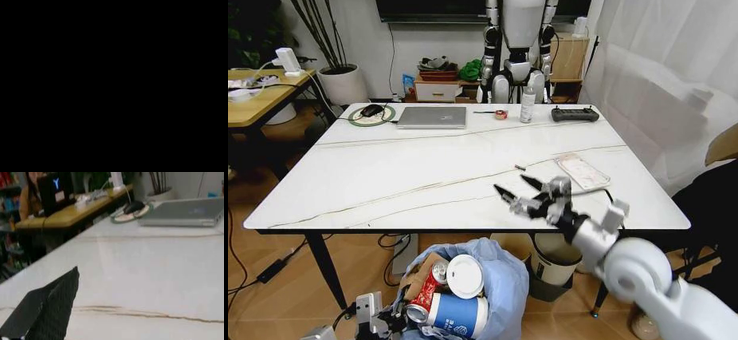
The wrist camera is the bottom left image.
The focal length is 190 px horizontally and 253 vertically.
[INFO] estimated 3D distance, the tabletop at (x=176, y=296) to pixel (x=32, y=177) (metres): 2.17
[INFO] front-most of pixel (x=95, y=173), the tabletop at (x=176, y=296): tabletop at (x=176, y=296)
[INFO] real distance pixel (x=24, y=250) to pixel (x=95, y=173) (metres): 1.14
